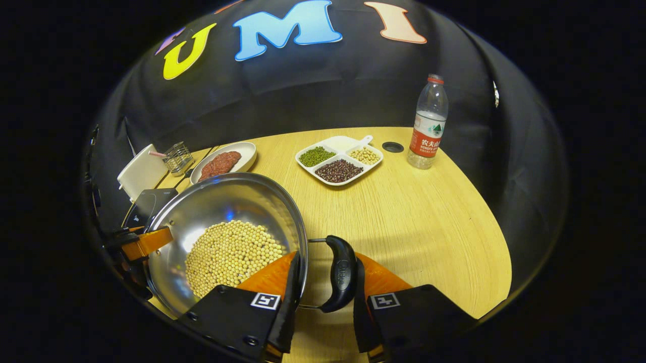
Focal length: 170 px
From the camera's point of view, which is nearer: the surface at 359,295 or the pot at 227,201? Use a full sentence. Of the two, the surface at 359,295 and the pot at 227,201, the one nearest the camera is the surface at 359,295.
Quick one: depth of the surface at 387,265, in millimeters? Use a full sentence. From the lens, the surface at 387,265 is about 168 mm away.
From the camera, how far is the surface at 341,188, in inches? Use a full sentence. The distance from the camera to the surface at 341,188 is 11.4 in.
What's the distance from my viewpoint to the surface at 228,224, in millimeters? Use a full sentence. From where the picture was taken, the surface at 228,224 is about 226 mm away.
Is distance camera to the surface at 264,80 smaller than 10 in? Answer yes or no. No.
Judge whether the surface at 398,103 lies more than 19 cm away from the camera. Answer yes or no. Yes.
